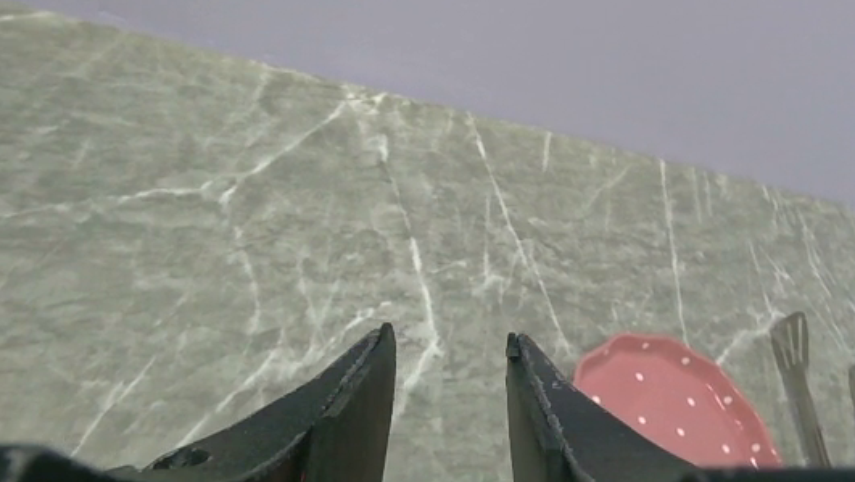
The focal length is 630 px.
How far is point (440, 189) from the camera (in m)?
0.54
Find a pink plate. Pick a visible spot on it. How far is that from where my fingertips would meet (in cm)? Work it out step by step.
Where the fingertips would meet: at (449, 345), depth ≈ 14.9 cm
Pink plate: at (654, 382), depth ≈ 50.4 cm
Forward = object depth - fingertip depth = 50.4 - 14.9 = 35.5 cm
Right of the fingertips ≈ 15.0 cm
Down from the fingertips ≈ 7.3 cm
Total distance = √(forward² + right² + down²) = √(35.5² + 15.0² + 7.3²) = 39.2 cm
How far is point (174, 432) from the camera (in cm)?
34.8
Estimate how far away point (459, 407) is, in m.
0.43
